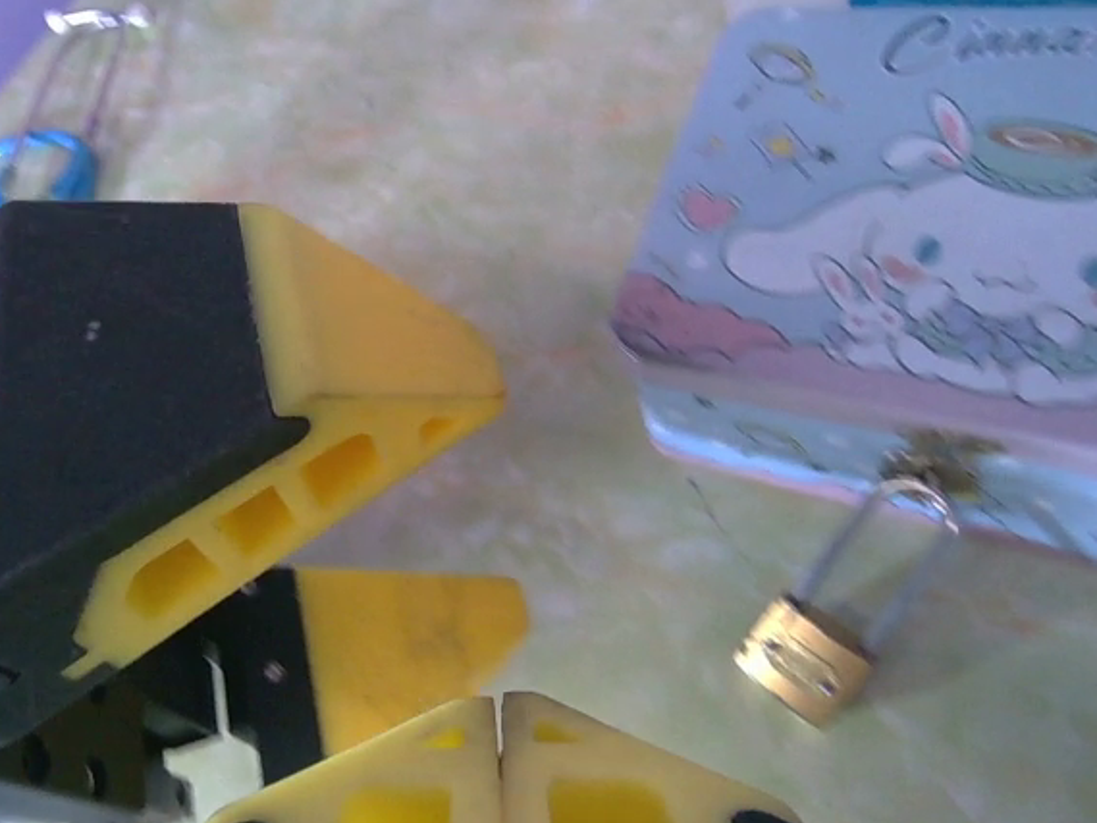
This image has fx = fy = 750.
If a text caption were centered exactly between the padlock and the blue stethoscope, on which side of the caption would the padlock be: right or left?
right
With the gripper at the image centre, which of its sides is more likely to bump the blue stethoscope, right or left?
left
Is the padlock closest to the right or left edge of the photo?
right
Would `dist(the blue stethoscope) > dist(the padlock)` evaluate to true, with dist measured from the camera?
yes
